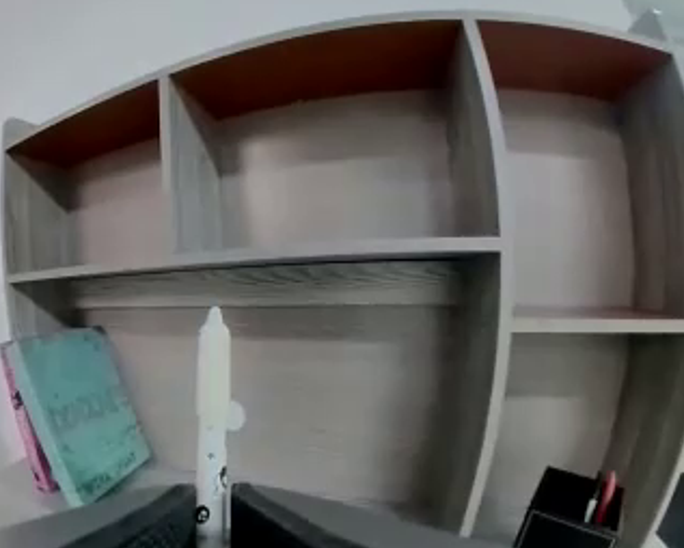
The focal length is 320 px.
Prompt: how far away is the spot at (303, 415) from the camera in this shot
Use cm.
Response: The range from the camera to the spot at (303, 415) is 42.2 cm.

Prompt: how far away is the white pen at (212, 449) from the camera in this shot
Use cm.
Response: The range from the camera to the white pen at (212, 449) is 9.9 cm.

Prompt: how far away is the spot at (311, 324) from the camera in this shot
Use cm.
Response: The range from the camera to the spot at (311, 324) is 42.2 cm.

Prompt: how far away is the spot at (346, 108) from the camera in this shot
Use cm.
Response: The range from the camera to the spot at (346, 108) is 42.5 cm.

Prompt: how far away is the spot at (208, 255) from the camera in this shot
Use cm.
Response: The range from the camera to the spot at (208, 255) is 29.8 cm.

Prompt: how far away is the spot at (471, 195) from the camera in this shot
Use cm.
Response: The range from the camera to the spot at (471, 195) is 35.6 cm.

